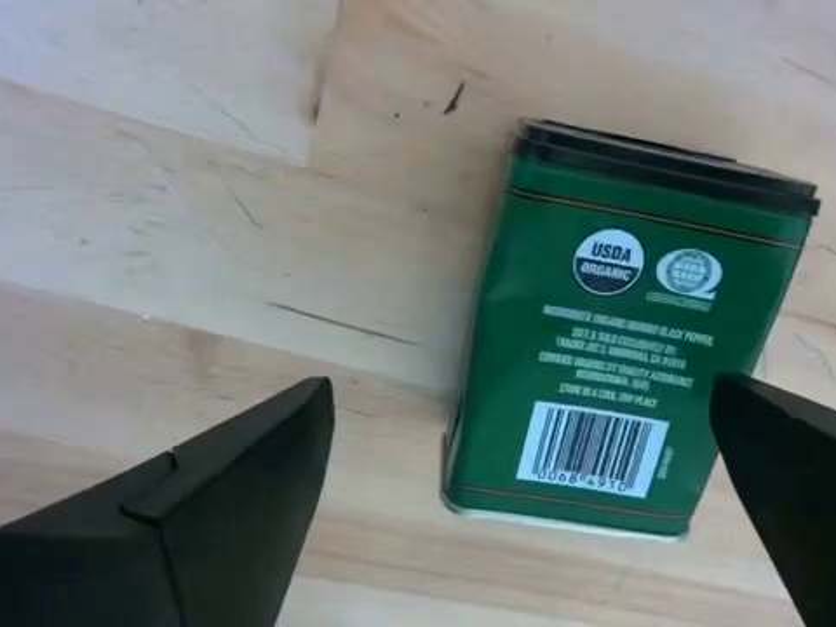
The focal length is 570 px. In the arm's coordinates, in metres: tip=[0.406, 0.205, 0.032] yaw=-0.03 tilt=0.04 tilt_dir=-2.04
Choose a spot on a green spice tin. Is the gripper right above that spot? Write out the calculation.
Green spice tin: at (650, 237)
Where the gripper would land: (536, 391)
Gap right in the picture ≈ 0.020 m
Gap up in the picture ≈ 0.032 m
Picture right, in the arm's axes = (cos(yaw), sin(yaw)) = (cos(-0.03), sin(-0.03)) = (1.000, -0.030)
Picture up, in the arm's axes = (-sin(yaw), cos(yaw)) = (0.030, 1.000)
Move = gap right × picture right + gap up × picture up = 0.020 × (1.000, -0.030) + 0.032 × (0.030, 1.000) = (0.021, 0.031) m
Goal = tip + move = (0.406, 0.205) + (0.021, 0.031) = (0.427, 0.236) m
Length of the move = √(0.021² + 0.031²) = 0.037 m
Lined up (within 0.02 m)? 0.037 ≥ 0.02, so no
